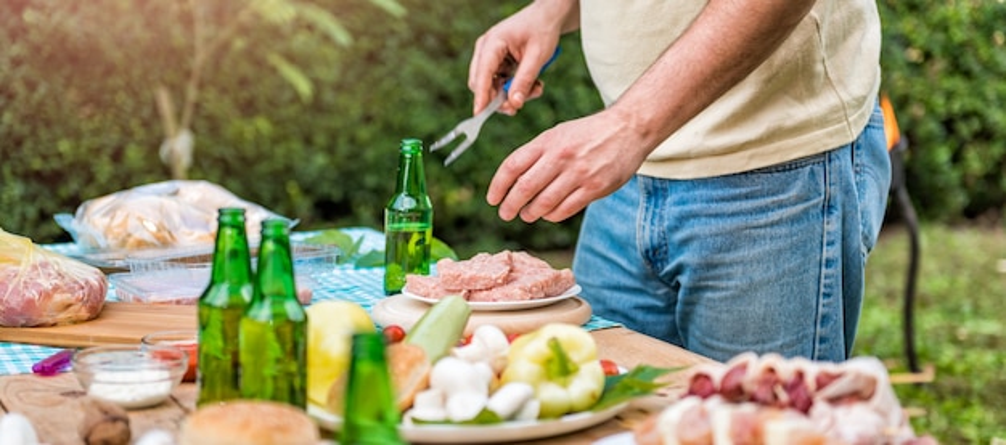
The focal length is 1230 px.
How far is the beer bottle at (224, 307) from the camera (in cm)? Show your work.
Opposite edges: (237, 208), (209, 403)
Real span ≈ 19.7 cm
Apparent span = √((237 − 209)² + (403 − 208)²) = 197 px
Depth = focal length × real span / apparent span = 1230 × 19.7 / 197 = 123.0 cm
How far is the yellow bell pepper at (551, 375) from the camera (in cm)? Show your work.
Opposite edges: (501, 376), (605, 376)
Real span ≈ 10.3 cm
Apparent span = 605 − 501 = 104 px
Depth = focal length × real span / apparent span = 1230 × 10.3 / 104 = 121.8 cm
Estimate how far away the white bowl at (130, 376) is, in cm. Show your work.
Opposite edges: (72, 369), (187, 369)
Real span ≈ 12.0 cm
Apparent span = 187 − 72 = 115 px
Depth = focal length × real span / apparent span = 1230 × 12.0 / 115 = 128.3 cm
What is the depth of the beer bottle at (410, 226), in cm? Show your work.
Opposite edges: (402, 140), (400, 293)
Real span ≈ 24.4 cm
Apparent span = √((402 − 400)² + (293 − 140)²) = 153 px
Depth = focal length × real span / apparent span = 1230 × 24.4 / 153 = 196.2 cm
